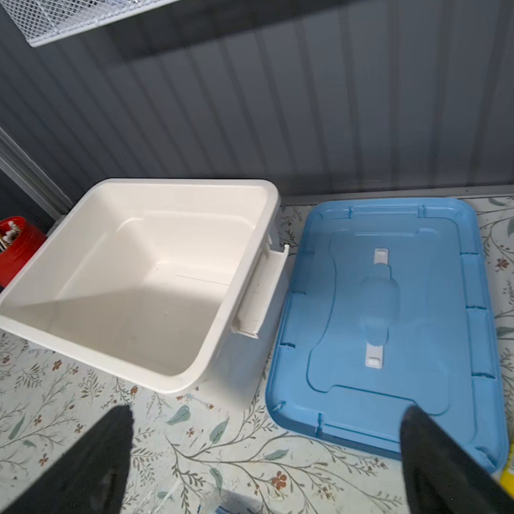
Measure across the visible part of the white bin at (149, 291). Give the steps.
Real span ≈ 24.1 cm
Opposite edges: (113, 374), (185, 180)
Apparent span = √((185 − 113)² + (374 − 180)²) = 207 px
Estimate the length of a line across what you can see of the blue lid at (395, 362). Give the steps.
Real span ≈ 33.4 cm
Opposite edges: (382, 454), (420, 198)
Apparent span = √((420 − 382)² + (454 − 198)²) = 259 px
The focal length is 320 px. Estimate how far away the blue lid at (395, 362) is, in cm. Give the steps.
Distance from the camera = focal length × real span / apparent span = 320 × 33.4 / 259 = 41.3 cm
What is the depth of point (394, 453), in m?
0.323
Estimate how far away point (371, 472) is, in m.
0.325
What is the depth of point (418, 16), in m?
0.374
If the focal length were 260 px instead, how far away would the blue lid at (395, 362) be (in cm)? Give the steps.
Distance from the camera = focal length × real span / apparent span = 260 × 33.4 / 259 = 33.5 cm
